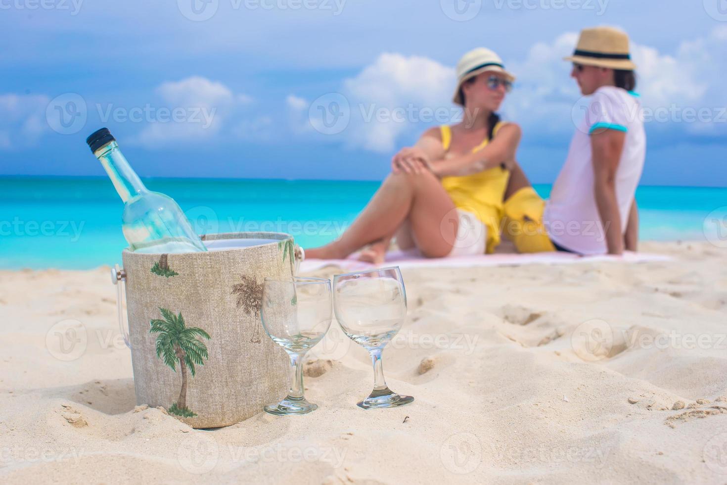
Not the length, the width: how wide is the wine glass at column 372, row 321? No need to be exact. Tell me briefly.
It measures about 0.08 m.
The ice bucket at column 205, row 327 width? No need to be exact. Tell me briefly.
My estimate is 0.20 m.
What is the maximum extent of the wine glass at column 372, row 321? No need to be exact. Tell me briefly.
About 0.16 m, I think.
